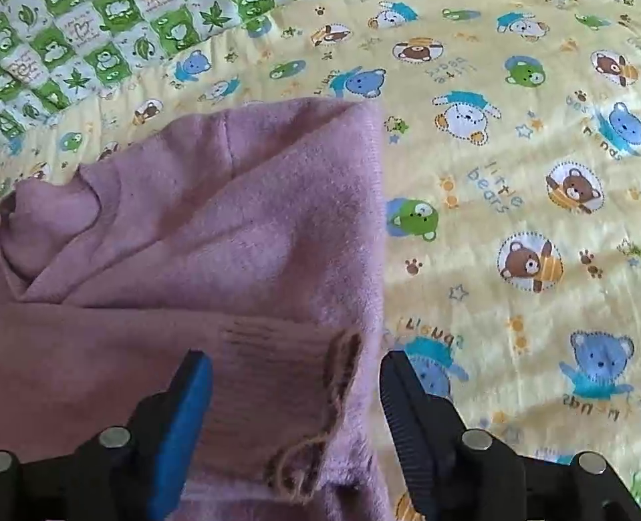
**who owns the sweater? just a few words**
can't tell from the photo

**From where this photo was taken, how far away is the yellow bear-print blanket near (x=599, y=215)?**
16.5 centimetres

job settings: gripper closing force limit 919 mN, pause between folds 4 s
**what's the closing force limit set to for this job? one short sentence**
the closing force limit is 919 mN.

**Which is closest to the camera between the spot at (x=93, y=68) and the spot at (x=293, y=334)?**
The spot at (x=293, y=334)

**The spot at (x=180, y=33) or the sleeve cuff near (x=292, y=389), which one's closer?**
The sleeve cuff near (x=292, y=389)

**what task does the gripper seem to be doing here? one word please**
folding

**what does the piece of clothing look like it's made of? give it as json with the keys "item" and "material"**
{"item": "sweater", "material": "knitted fabric"}

